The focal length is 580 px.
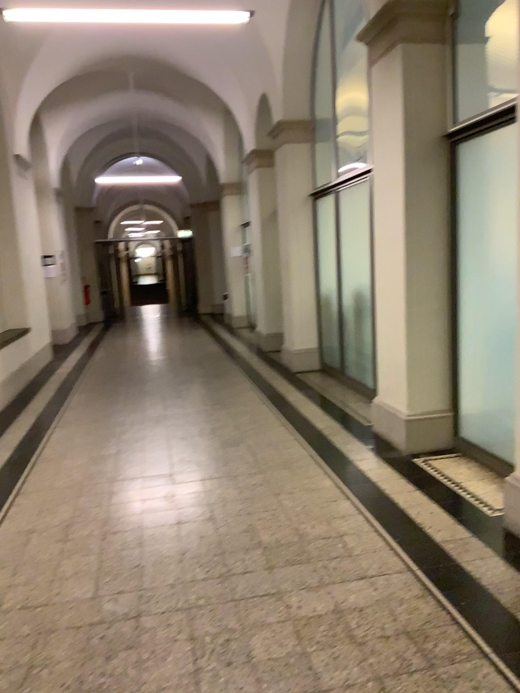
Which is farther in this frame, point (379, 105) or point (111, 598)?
point (379, 105)

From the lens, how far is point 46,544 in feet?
9.99

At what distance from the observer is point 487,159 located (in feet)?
12.5

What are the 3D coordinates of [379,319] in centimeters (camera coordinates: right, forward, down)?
(96, 460, -16)

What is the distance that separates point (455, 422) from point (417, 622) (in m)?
2.23

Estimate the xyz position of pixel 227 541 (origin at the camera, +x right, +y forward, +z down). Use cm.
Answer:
(-16, 296, 104)

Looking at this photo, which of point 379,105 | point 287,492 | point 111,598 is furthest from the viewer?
point 379,105

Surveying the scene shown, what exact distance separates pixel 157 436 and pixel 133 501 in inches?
50.5

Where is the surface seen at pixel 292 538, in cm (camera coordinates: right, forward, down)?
(17, 296, 103)

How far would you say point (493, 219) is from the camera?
3.76 meters

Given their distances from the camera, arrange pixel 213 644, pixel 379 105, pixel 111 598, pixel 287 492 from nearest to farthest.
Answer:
pixel 213 644 → pixel 111 598 → pixel 287 492 → pixel 379 105

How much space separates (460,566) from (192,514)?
146cm

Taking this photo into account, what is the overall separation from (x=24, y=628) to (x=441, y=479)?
2474 millimetres

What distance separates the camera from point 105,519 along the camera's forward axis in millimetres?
3289

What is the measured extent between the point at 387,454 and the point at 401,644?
79.6 inches

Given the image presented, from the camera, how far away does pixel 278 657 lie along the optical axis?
2.09m

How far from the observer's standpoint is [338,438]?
448cm

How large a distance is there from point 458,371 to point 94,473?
2683mm

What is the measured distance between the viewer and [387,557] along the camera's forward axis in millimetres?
2711

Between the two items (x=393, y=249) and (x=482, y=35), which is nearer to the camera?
(x=482, y=35)

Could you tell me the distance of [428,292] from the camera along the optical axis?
4.02 metres

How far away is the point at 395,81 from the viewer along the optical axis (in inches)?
158
